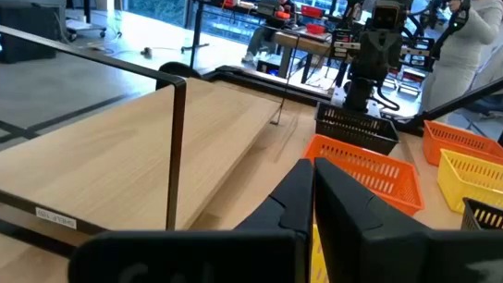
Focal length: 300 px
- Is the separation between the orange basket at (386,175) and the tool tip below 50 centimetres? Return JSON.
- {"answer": true}
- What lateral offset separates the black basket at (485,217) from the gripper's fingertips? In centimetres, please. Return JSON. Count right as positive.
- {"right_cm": 24.0}
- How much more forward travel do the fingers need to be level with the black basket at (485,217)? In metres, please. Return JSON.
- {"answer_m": 0.209}
